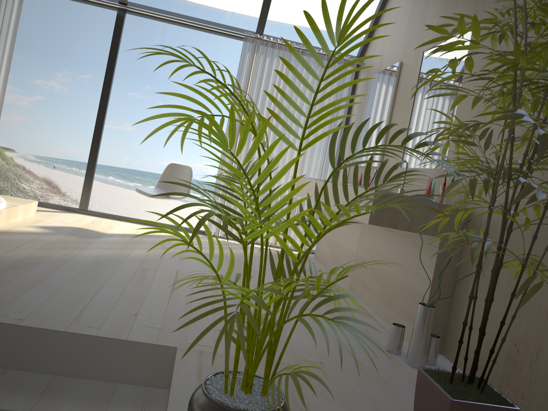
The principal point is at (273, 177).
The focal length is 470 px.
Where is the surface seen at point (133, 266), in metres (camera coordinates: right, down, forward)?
(-0.90, 0.57, 3.04)

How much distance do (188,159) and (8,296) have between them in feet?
42.6

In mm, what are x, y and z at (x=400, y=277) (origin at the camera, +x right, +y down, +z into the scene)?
(752, 596, 2814)

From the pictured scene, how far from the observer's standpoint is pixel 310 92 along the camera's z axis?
4.85m

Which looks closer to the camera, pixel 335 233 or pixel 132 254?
pixel 132 254

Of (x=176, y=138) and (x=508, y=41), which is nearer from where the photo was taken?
(x=508, y=41)

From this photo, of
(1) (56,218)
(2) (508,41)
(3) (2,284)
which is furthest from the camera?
(1) (56,218)

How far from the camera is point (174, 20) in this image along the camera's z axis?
464 centimetres

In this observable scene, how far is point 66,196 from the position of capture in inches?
552

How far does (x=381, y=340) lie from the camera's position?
252 cm

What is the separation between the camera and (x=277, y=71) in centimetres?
101

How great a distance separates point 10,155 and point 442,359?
13.6 m

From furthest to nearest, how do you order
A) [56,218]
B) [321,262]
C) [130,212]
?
[130,212] → [321,262] → [56,218]

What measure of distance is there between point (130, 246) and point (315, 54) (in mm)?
2958

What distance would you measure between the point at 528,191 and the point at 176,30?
48.6 ft

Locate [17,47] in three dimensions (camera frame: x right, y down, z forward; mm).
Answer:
(-6976, -3512, 12879)

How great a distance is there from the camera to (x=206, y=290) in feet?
3.30

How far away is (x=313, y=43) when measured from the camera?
1499cm

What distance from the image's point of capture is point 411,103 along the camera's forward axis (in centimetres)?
350

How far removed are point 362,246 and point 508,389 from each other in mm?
1657

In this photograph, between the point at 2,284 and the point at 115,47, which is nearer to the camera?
the point at 2,284

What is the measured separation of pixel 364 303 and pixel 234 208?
1.95 metres

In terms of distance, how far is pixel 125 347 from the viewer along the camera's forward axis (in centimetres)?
186
